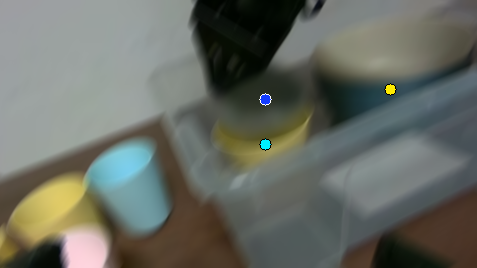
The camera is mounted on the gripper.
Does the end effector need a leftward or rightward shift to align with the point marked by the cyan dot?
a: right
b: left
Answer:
a
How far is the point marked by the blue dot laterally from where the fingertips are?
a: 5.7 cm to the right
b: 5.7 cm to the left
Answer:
a
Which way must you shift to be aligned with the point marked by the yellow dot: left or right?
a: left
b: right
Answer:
b
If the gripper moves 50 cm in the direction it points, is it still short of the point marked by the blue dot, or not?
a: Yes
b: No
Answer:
b
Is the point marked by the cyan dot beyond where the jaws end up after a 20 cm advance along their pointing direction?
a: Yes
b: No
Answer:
a
